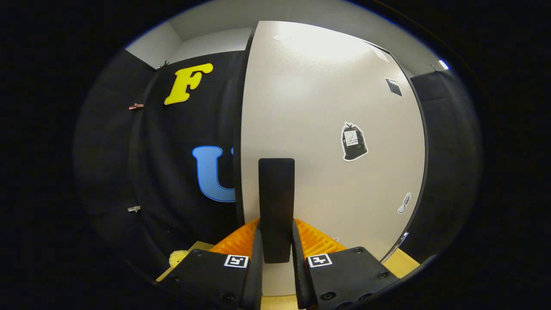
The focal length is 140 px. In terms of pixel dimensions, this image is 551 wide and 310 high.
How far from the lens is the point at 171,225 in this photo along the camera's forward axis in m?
0.544

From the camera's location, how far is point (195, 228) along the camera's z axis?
0.574 metres

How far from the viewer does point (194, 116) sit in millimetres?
559

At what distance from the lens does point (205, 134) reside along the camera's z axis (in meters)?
0.576

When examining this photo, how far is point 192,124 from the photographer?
1.837 ft

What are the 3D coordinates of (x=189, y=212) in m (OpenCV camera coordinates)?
(-0.458, 0.300, 0.569)

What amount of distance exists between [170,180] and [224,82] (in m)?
0.623

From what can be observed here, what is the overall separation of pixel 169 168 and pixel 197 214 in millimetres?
302

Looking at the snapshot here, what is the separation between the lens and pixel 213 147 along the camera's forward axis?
23.03 inches

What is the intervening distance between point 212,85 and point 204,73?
12.6cm

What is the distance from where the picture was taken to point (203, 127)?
0.571 m

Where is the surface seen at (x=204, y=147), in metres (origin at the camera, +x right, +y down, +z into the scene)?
(-0.339, -0.070, 0.578)

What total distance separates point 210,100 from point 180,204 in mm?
612

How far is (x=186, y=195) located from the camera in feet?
1.861
